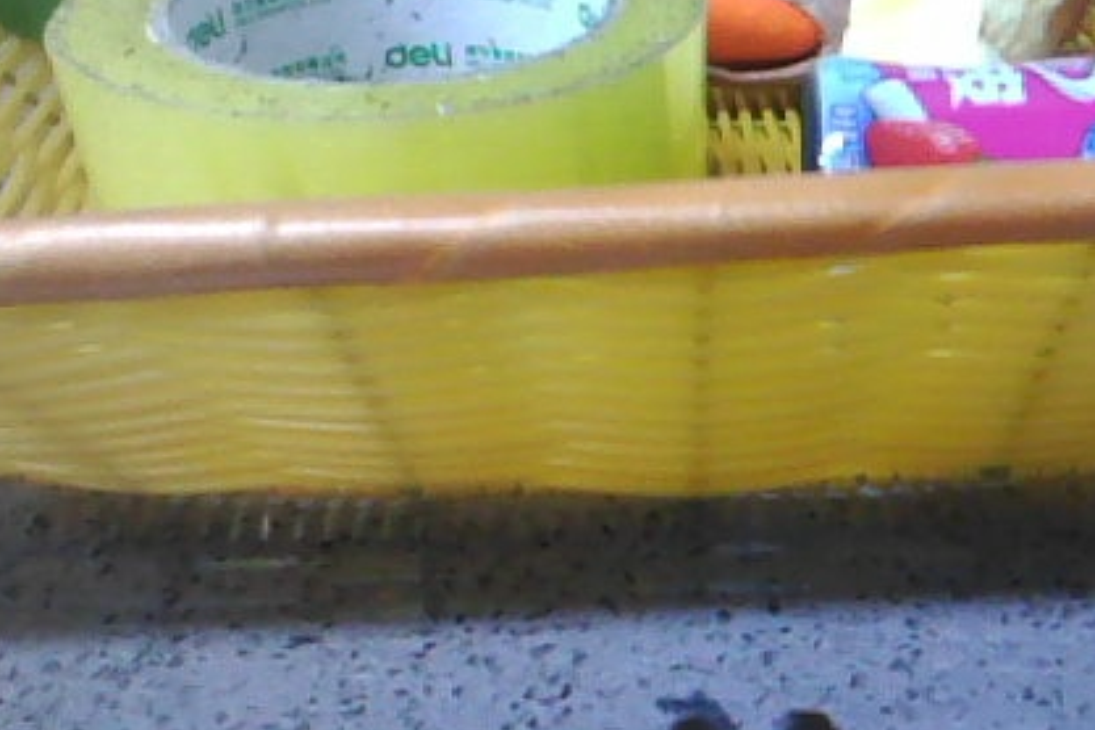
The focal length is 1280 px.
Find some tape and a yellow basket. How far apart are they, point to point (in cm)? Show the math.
Tape: pixel (400, 51), depth ≈ 26.9 cm
Yellow basket: pixel (739, 332), depth ≈ 15.3 cm
Gap in the image plane ≈ 9.9 cm
Depth gap = 26.9 - 15.3 = 11.6 cm
Straight-line distance = √(gap in the image plane² + depth gap²) = √(9.9² + 11.6²) = 15.3 cm
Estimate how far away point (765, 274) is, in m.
0.14
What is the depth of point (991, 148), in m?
0.20
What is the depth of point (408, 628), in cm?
18.6
